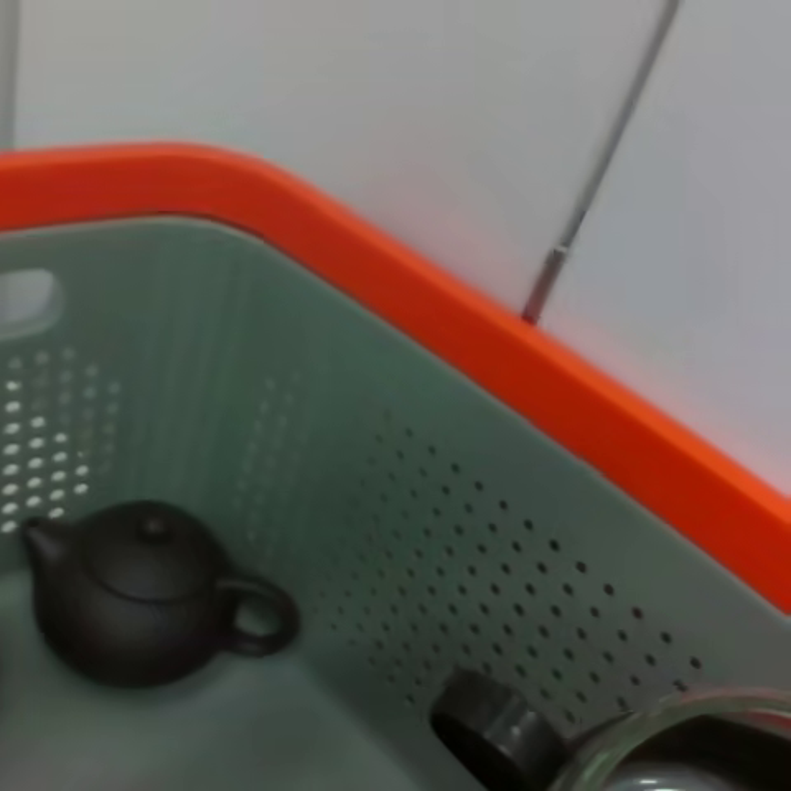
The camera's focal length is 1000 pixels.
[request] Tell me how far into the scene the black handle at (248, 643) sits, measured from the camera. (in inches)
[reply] About 16.1 in
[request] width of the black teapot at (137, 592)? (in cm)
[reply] About 8.4 cm
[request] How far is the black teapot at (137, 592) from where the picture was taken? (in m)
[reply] About 0.373 m
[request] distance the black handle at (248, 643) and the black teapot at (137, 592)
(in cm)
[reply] About 6.1 cm
